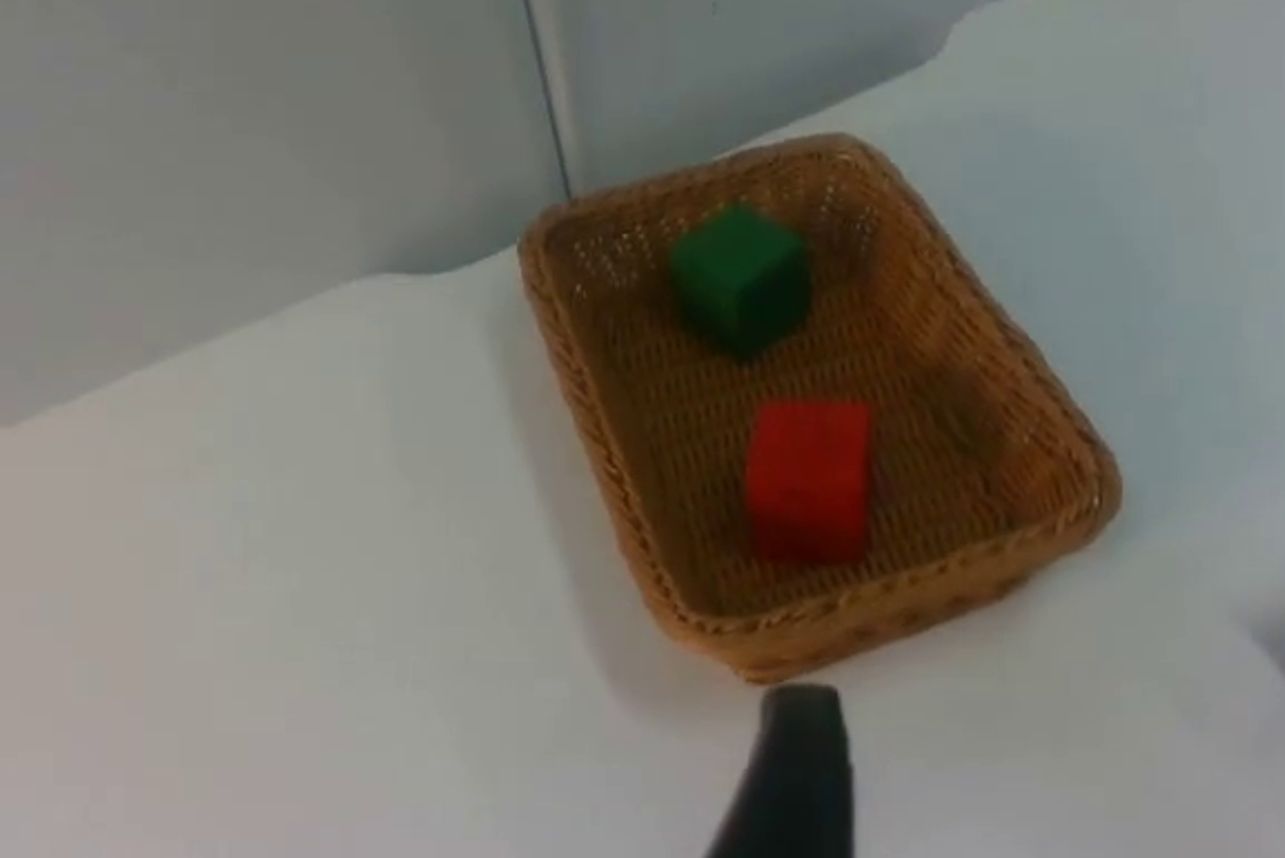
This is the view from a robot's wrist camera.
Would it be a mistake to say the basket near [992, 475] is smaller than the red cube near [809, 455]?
yes
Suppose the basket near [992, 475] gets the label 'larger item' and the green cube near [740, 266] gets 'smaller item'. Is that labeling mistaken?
no
